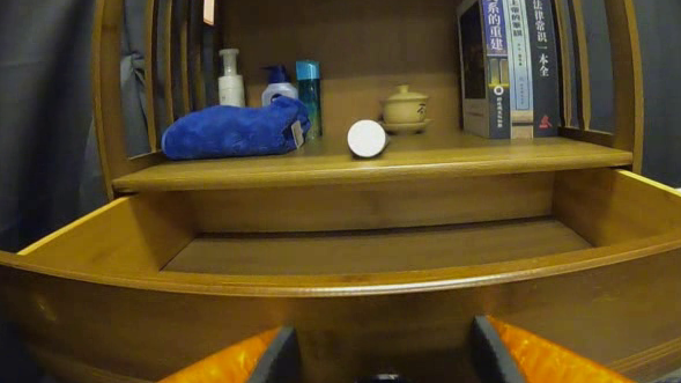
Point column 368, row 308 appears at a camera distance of 0.14 m.
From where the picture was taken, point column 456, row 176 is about 0.33 m away.
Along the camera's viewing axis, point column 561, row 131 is 0.45 m out.
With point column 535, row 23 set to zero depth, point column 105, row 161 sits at -0.06 m.
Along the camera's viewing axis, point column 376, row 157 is 0.39 m out.
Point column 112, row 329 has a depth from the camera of 0.16 m.
